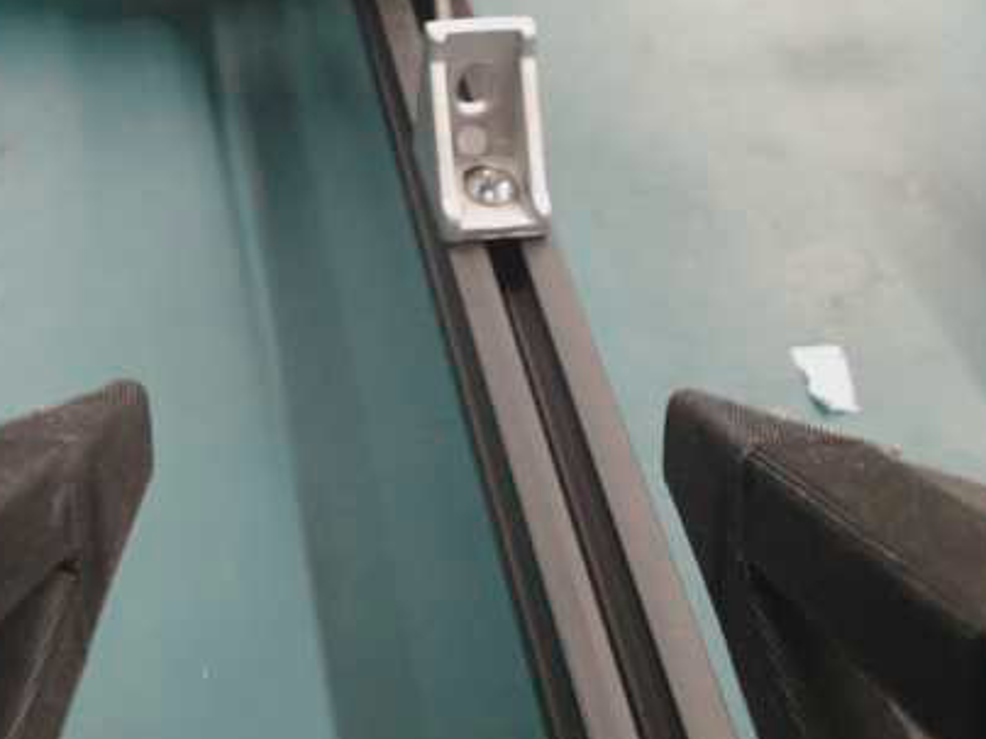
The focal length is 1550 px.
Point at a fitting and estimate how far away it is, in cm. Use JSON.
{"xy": [484, 120], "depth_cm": 26.0}
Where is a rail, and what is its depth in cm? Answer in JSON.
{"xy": [543, 415], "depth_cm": 22.9}
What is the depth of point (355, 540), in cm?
25.5
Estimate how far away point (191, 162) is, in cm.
32.6
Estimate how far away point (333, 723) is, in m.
0.229
